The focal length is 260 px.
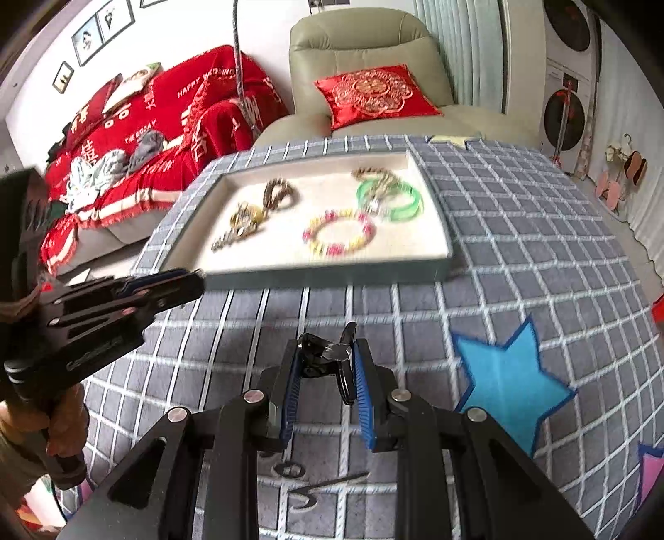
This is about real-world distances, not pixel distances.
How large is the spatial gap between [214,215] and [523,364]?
0.400m

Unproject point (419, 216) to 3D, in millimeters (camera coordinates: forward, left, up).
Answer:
(264, -105, 75)

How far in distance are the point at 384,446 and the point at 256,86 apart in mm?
1564

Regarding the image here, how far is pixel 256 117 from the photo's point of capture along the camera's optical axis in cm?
99.4

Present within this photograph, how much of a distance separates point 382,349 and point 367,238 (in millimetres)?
116

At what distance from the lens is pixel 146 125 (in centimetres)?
111.0

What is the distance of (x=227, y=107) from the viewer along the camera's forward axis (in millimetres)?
732

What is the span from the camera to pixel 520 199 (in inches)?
10.39

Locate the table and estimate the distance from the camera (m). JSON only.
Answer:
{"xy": [518, 232], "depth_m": 0.229}

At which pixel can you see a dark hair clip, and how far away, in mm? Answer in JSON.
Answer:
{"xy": [326, 354], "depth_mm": 116}

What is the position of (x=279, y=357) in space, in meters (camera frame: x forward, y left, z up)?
(0.194, 0.036, -0.058)

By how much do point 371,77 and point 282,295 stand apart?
3.305 ft

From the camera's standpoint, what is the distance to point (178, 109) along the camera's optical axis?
3.592ft

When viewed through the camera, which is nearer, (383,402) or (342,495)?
(383,402)

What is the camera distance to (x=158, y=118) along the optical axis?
1101mm

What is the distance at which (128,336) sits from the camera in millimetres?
93

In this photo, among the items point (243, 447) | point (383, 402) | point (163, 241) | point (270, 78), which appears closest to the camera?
point (243, 447)

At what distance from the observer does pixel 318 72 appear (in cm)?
87.6

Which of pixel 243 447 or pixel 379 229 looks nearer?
pixel 243 447
